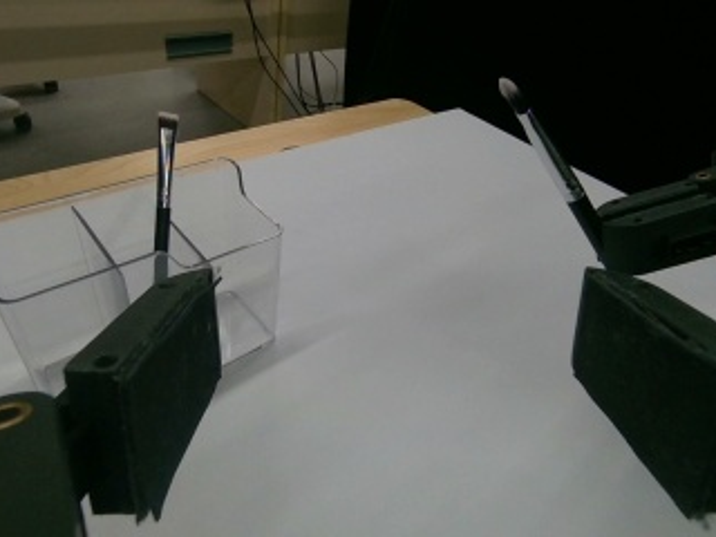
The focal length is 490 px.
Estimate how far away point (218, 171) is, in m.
0.271
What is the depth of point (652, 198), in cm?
18.9
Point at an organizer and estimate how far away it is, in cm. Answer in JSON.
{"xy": [68, 260], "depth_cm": 23.9}
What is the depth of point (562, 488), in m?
0.256
